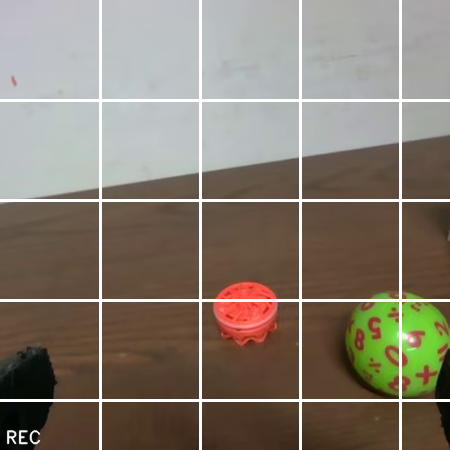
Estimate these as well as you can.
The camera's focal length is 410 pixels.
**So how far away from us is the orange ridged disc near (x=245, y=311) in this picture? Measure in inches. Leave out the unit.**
12.4

